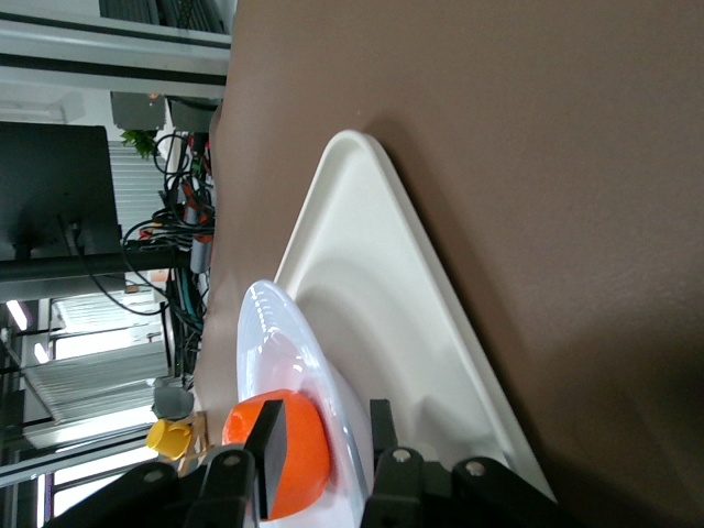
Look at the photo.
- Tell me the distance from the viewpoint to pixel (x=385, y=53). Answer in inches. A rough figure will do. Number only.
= 7
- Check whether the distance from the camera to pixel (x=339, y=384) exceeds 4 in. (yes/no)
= yes
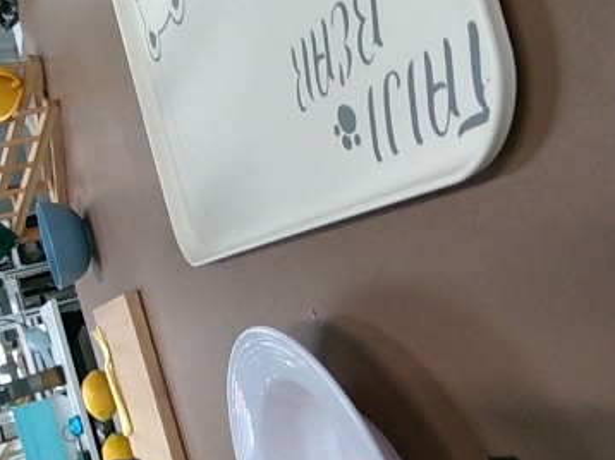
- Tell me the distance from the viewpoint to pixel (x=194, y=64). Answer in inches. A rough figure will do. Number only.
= 17
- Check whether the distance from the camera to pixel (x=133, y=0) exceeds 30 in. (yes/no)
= no
